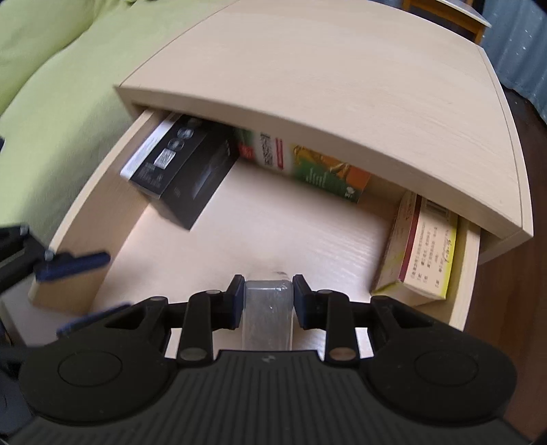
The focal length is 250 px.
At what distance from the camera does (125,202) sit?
244mm

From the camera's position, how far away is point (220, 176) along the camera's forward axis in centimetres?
27.4

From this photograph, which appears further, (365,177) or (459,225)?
(365,177)

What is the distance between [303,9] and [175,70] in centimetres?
19.1

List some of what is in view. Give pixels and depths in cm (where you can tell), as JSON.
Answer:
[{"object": "yellow box", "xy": [424, 246], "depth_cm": 16.2}, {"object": "clear packet", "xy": [268, 315]}]

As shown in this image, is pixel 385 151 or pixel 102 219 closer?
pixel 385 151

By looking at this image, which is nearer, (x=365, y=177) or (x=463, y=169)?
(x=463, y=169)

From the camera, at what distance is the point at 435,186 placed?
0.437 feet

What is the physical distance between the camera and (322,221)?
0.255 meters

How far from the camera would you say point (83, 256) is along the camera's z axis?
13.8 cm

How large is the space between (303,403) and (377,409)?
0.62 inches

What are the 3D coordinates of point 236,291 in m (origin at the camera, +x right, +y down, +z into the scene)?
(-0.013, 0.032, 0.110)

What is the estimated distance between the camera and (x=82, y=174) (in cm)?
34.3

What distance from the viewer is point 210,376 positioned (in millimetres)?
49

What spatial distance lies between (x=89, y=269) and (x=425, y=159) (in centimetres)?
23.1

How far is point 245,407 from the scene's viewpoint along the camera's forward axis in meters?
0.041

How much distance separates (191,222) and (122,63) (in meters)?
0.346

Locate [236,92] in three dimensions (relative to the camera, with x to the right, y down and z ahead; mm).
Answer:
(-21, -92, 169)
